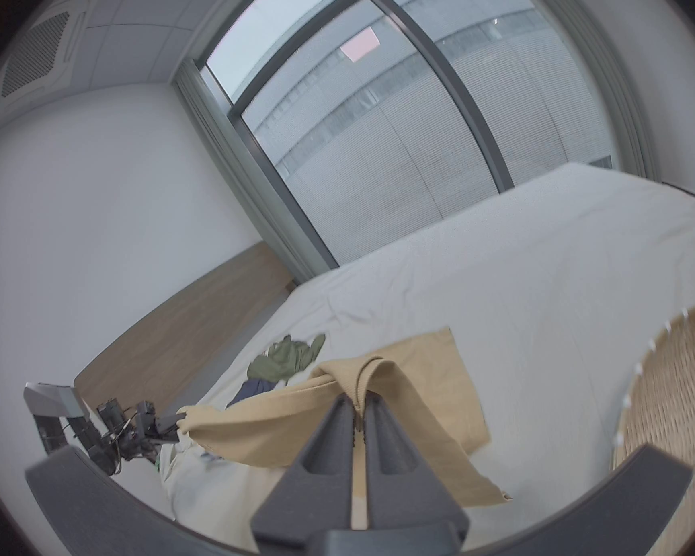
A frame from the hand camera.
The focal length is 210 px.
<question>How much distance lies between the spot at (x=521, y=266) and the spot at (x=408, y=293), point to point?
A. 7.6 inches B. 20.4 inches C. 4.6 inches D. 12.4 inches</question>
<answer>D</answer>
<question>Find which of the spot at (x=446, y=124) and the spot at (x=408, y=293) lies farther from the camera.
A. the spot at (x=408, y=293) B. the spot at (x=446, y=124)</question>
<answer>B</answer>
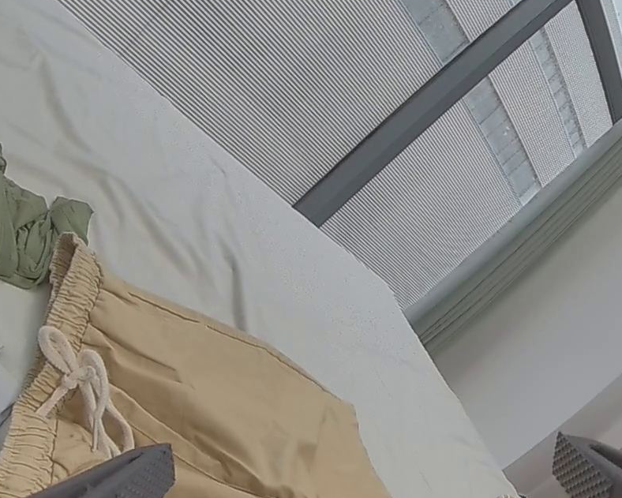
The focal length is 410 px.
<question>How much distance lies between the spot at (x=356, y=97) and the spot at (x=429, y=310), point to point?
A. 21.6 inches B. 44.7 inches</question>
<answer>B</answer>
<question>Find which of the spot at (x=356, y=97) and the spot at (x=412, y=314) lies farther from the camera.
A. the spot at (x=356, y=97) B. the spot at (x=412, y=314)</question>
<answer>B</answer>
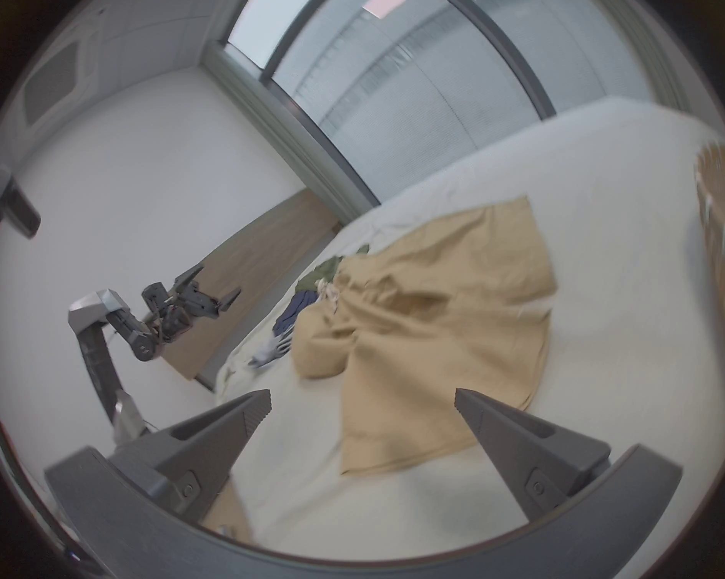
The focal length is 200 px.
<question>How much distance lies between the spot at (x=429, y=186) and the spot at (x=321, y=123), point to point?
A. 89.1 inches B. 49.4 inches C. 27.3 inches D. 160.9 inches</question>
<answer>B</answer>
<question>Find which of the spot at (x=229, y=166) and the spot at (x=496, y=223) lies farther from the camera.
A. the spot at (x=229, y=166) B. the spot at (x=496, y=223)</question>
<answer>A</answer>
